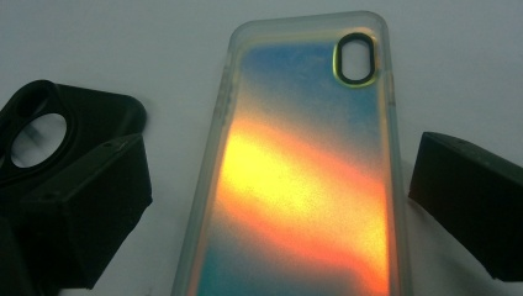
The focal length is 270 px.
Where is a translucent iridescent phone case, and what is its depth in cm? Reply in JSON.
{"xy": [295, 233], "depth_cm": 9.8}
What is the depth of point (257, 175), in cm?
11.1
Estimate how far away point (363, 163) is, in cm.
10.5
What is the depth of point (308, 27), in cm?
14.3
